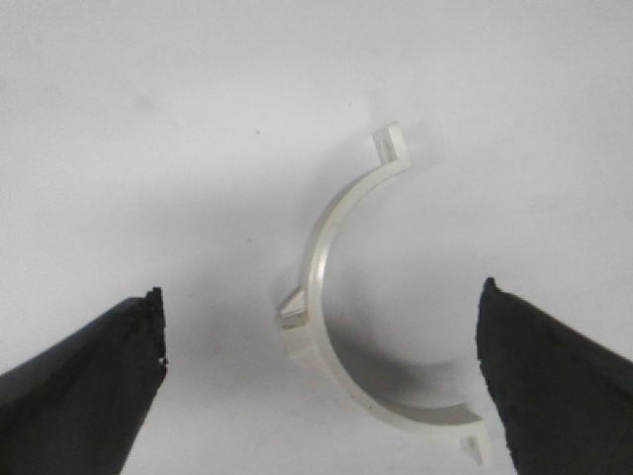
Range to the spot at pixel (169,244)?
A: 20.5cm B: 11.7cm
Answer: A
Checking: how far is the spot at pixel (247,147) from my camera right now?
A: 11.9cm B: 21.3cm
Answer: B
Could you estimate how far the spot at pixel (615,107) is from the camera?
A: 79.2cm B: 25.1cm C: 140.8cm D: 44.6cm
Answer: B
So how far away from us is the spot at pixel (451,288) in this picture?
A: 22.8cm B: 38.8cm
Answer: A
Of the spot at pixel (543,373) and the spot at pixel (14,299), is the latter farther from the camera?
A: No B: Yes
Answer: B
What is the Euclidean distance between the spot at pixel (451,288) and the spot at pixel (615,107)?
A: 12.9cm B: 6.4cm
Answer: A
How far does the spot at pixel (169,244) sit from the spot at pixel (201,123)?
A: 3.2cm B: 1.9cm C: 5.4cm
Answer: C
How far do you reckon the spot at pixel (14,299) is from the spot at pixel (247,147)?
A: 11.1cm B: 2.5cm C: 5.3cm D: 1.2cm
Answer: A
